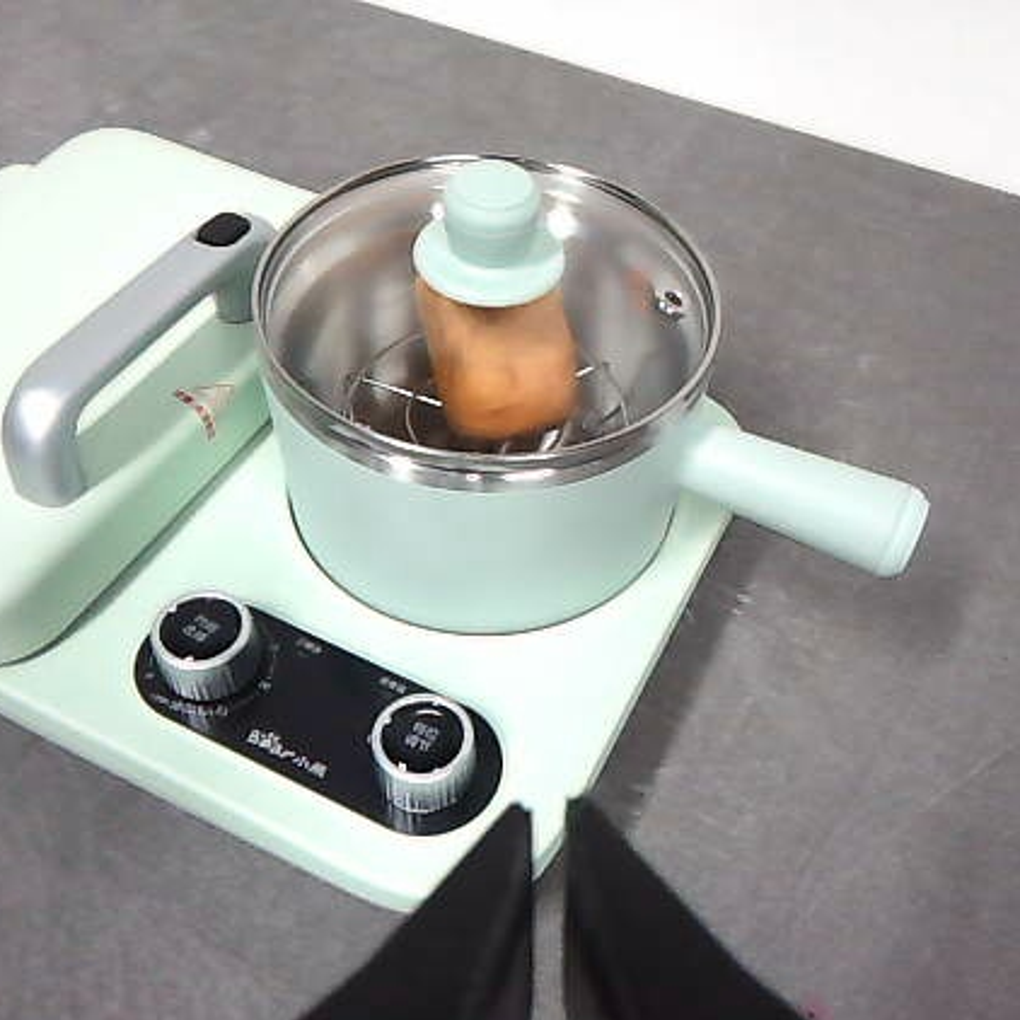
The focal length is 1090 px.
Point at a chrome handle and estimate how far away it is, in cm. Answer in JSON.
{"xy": [90, 387], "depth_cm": 36.2}
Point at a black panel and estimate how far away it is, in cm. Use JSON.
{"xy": [320, 714], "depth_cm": 36.7}
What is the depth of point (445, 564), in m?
0.361
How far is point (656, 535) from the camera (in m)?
0.402
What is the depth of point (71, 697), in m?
0.368
